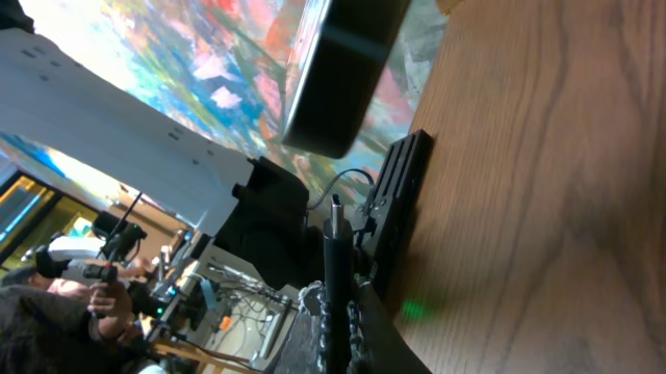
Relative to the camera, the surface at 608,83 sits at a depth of 10.0 in.
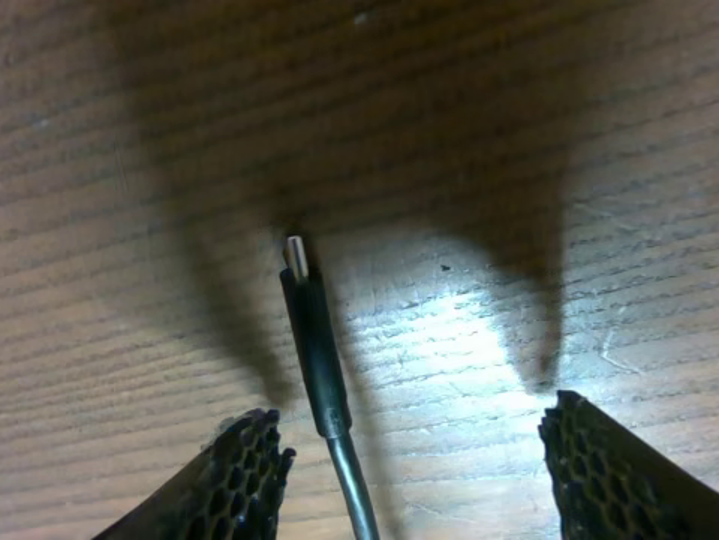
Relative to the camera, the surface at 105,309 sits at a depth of 3.8 in.
